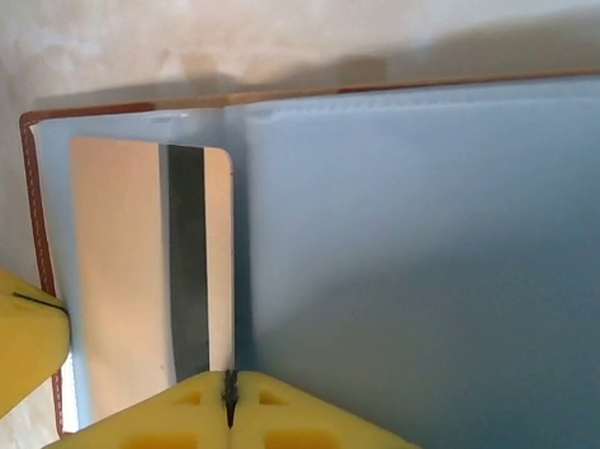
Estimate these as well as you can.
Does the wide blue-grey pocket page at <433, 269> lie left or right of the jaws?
right

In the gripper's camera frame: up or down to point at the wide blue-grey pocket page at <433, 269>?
up

